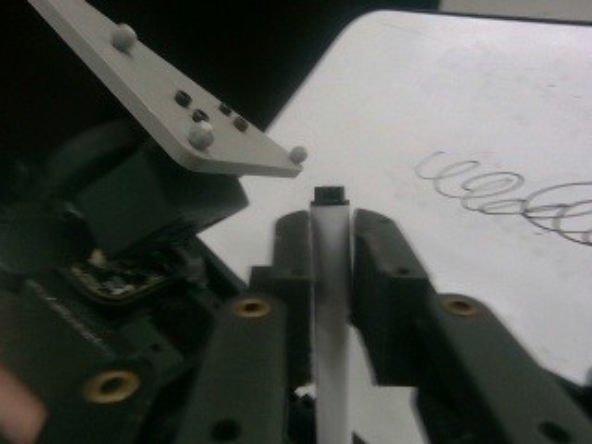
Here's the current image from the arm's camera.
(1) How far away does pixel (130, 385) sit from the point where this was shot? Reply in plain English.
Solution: From where the picture was taken, pixel (130, 385) is about 57 millimetres away.
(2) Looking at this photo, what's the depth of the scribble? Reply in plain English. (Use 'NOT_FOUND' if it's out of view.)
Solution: The scene depth at the scribble is 216 millimetres.
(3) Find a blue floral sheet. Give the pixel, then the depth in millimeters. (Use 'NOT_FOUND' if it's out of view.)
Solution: NOT_FOUND
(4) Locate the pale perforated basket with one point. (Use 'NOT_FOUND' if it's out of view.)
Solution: NOT_FOUND
